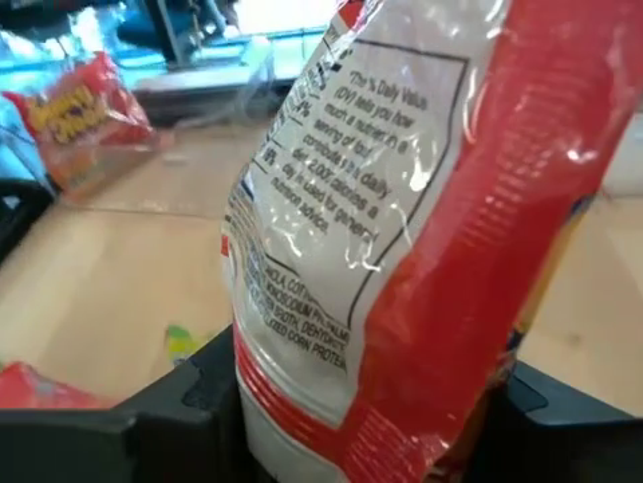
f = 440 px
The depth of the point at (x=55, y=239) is 414 mm.
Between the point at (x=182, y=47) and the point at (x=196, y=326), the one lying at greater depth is the point at (x=182, y=47).
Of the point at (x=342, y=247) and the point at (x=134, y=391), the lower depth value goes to the point at (x=342, y=247).
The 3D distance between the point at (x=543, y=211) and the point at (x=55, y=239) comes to 464 mm.
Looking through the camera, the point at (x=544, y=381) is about 69 mm away.
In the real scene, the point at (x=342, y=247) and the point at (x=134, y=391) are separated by 277 mm, point to point.
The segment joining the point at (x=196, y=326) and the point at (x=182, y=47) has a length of 2254 mm.
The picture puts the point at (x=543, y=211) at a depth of 52 mm.
